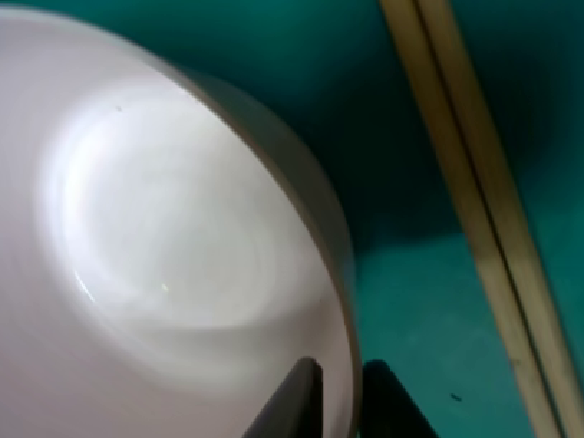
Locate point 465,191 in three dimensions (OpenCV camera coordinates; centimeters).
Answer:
(4.2, -0.7, 10.8)

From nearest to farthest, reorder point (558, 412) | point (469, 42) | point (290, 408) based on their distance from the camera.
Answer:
point (290, 408) < point (469, 42) < point (558, 412)

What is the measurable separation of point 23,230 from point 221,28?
0.248 feet

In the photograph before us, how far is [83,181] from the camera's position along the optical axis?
0.133 metres

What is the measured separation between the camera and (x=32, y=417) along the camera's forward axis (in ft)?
0.432

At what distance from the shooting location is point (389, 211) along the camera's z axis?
0.383 ft

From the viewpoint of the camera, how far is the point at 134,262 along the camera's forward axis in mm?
138

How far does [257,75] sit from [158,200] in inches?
1.70

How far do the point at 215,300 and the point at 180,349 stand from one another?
0.79 inches

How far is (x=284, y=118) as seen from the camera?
118 mm

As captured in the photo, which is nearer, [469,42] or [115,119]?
[469,42]

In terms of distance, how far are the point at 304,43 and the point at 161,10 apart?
3.8 centimetres

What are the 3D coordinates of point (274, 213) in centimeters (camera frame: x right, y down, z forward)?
(-0.4, -0.2, 12.1)

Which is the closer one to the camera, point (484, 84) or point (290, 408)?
point (290, 408)

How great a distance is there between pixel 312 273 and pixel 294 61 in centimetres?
5.4

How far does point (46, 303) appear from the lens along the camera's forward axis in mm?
139

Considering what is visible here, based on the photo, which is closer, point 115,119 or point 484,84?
point 484,84

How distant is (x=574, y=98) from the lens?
9.4cm

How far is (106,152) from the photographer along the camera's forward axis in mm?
129

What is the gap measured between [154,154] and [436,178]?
0.073m

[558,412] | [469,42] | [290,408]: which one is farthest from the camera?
[558,412]

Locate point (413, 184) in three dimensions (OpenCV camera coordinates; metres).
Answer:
(0.030, -0.009, 0.112)

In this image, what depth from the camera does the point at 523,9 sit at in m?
0.092
